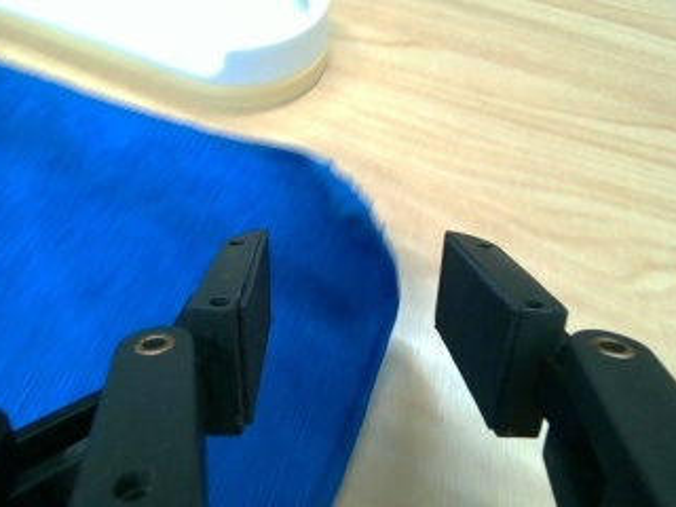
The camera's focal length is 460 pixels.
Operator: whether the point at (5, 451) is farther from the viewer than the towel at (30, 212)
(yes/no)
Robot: No
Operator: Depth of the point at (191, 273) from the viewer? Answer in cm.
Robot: 13.3 centimeters
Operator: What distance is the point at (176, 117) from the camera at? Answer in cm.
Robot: 16.6 centimeters
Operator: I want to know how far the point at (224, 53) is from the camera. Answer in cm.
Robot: 15.0 centimeters
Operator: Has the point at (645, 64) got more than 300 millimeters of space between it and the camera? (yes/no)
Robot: No
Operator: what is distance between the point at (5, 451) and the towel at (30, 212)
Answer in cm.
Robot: 11.0 centimeters
